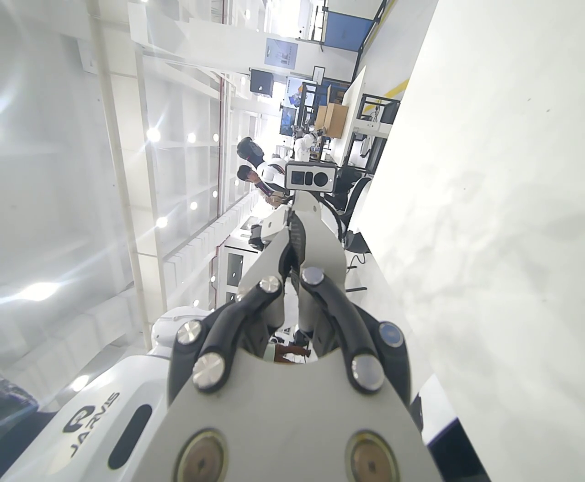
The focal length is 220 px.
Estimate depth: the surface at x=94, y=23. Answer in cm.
250.3
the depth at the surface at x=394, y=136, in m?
0.505
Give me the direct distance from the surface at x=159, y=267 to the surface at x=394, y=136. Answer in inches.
166.7
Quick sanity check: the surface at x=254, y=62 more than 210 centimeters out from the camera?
yep
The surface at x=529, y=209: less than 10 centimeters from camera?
nope
